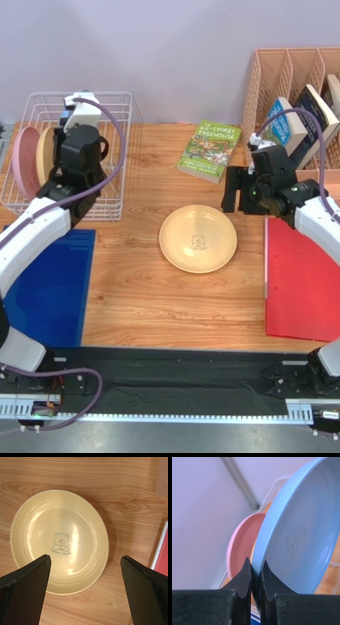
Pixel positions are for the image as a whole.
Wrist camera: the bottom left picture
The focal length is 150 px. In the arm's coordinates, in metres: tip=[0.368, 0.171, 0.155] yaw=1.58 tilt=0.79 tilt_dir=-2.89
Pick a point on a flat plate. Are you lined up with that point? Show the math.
Flat plate: pixel (58, 541)
Where the gripper would land if lowered straight down: (102, 541)
Gap right in the picture ≈ -0.090 m
Gap up in the picture ≈ -0.003 m
Picture right, in the arm's axes = (cos(yaw), sin(yaw)) = (cos(1.58), sin(1.58)) = (-0.009, 1.000)
Picture up, in the arm's axes = (-sin(yaw), cos(yaw)) = (-1.000, -0.009)
Move = gap right × picture right + gap up × picture up = -0.090 × (-0.009, 1.000) + (-0.003) × (-1.000, -0.009) = (0.004, -0.090) m
Goal = tip + move = (0.368, 0.171) + (0.004, -0.090) = (0.372, 0.081) m
Distance to move = √(0.004² + (-0.090)²) = 0.090 m
Lined up (within 0.02 m)? 0.090 ≥ 0.02, so no
